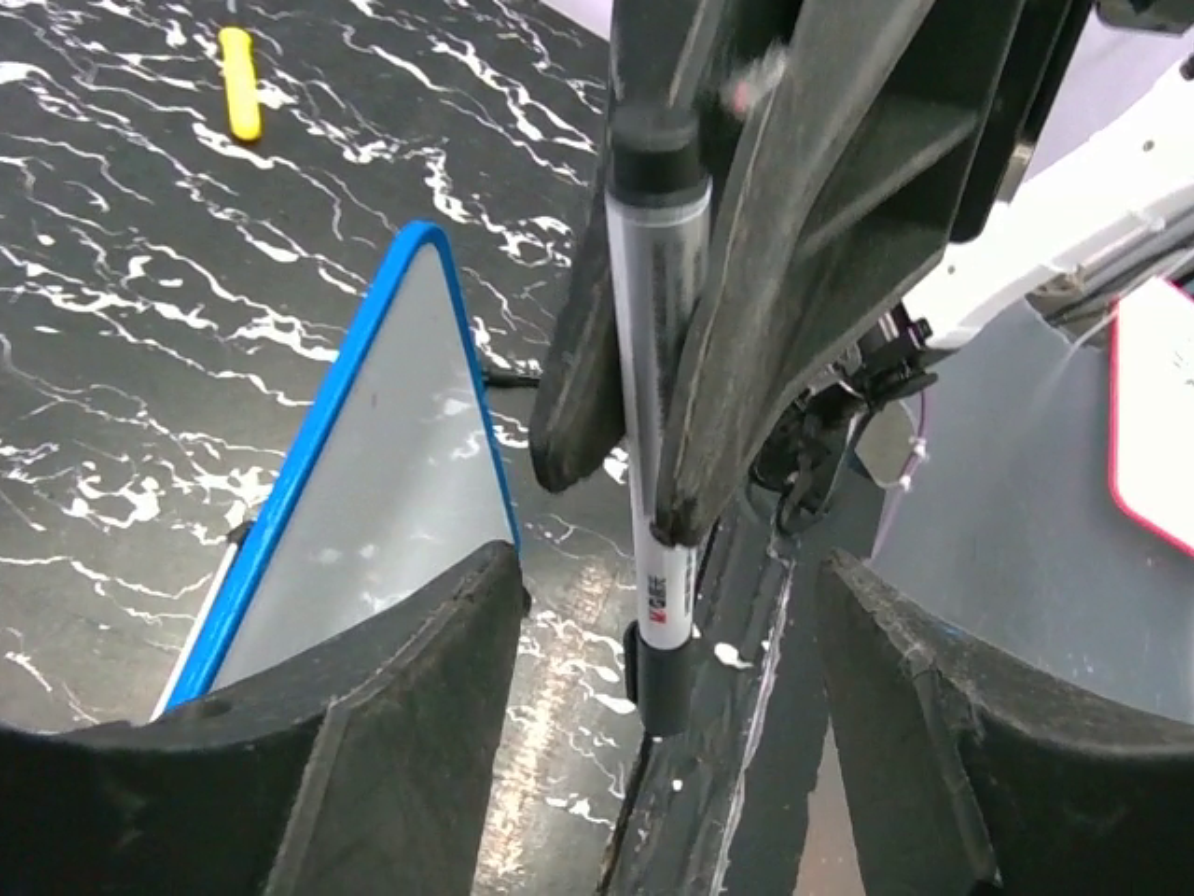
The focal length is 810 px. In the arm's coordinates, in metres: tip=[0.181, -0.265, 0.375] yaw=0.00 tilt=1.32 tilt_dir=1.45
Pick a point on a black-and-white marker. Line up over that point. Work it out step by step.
Black-and-white marker: at (661, 336)
Going straight down, the gripper lands at: (400, 727)
Offset right in the image ≈ -0.026 m (measured in the arm's xy plane; from this camera angle, the point appears right of the landing spot)
Offset up in the image ≈ 0.006 m
Image right, in the arm's axes = (cos(yaw), sin(yaw)) = (cos(0.00), sin(0.00)) = (1.000, 0.000)
Image up, in the arm's axes = (-sin(yaw), cos(yaw)) = (0.000, 1.000)
Move = offset right × image right + offset up × image up = -0.026 × (1.000, 0.000) + 0.006 × (0.000, 1.000) = (-0.026, 0.006) m
New position = tip + move = (0.181, -0.265) + (-0.026, 0.006) = (0.155, -0.259) m
Length of the move = √((-0.026)² + 0.006²) = 0.027 m
Lined up to begin with (within 0.02 m)? 0.027 ≥ 0.02, so no
